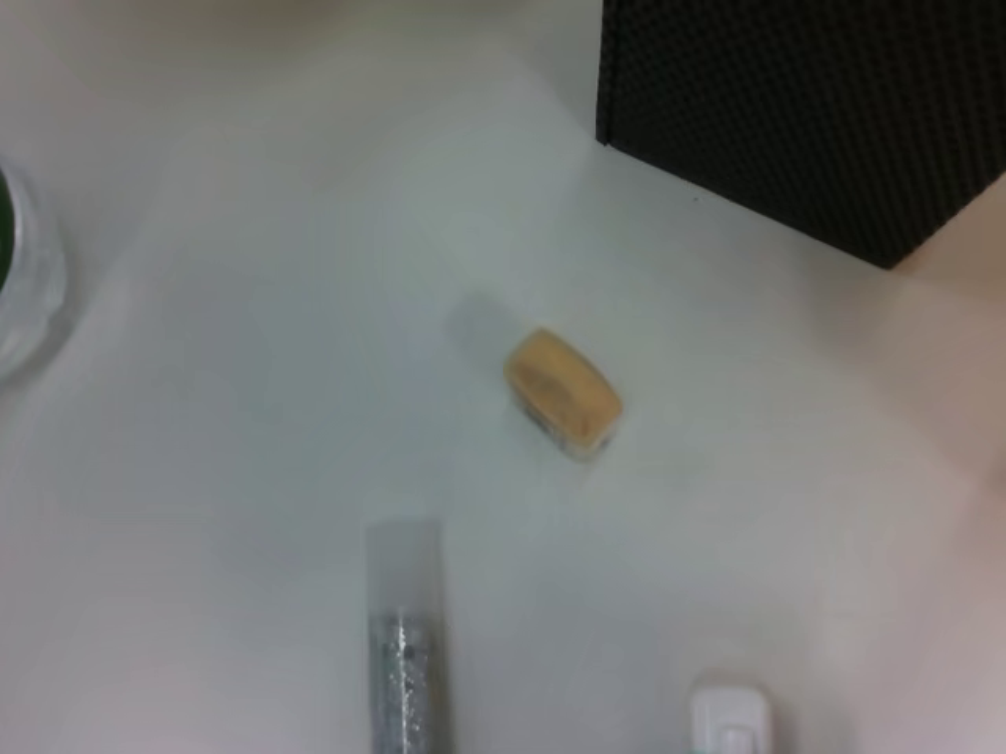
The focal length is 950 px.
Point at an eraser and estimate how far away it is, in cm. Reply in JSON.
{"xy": [561, 390], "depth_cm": 17.4}
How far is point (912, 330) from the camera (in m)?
0.20
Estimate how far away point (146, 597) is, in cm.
20.3
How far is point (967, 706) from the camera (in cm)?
18.8
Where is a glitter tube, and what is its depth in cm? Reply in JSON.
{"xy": [404, 644], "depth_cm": 19.0}
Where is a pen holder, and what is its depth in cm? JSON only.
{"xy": [802, 112], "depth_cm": 16.4}
